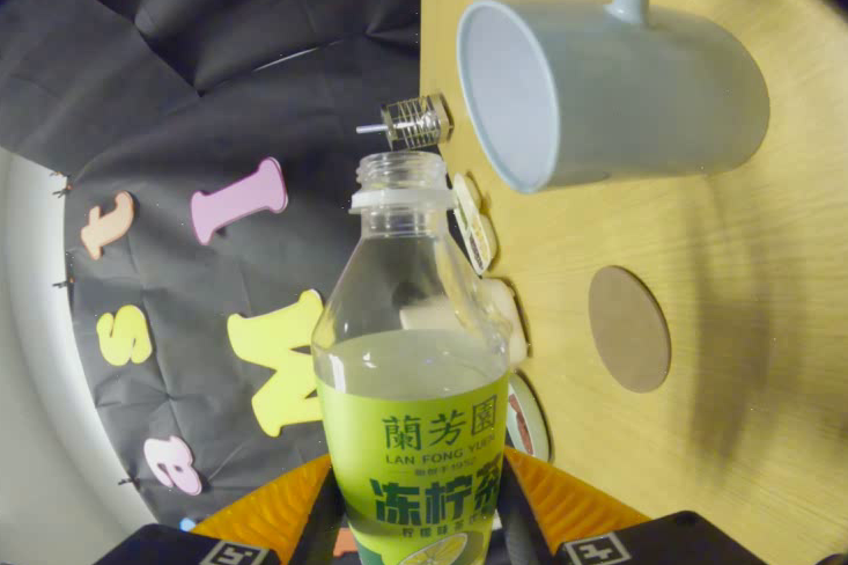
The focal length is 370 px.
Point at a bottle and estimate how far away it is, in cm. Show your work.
Position in the image: (412, 334)
Edges: (317, 370), (506, 380)
Apparent span = sqrt((506 - 317)**2 + (380 - 370)**2) = 189 px
Actual span ~ 5.5 cm
Depth = focal length * actual span / apparent span = 370 * 5.5 / 189 = 10.8 cm
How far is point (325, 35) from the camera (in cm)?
67.7
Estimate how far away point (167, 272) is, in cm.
78.8
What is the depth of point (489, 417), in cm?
10.4
